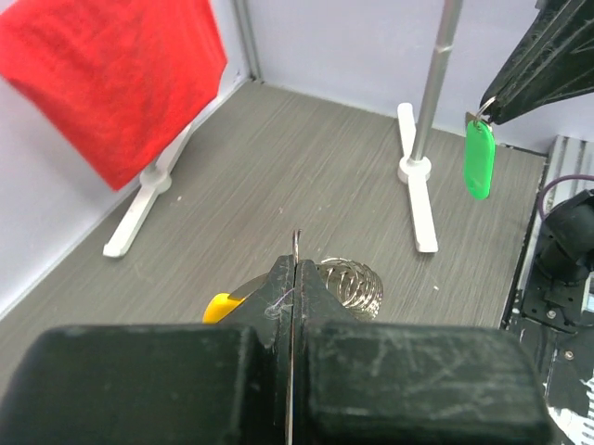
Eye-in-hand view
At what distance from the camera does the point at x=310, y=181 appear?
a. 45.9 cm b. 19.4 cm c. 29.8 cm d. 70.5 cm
d

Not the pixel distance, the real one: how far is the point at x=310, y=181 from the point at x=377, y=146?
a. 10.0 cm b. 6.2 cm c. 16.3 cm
c

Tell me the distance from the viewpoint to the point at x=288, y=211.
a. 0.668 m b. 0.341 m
a

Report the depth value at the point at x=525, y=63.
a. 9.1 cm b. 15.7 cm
b

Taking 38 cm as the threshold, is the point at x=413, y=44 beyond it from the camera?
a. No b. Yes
b

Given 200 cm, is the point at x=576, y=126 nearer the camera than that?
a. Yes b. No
a

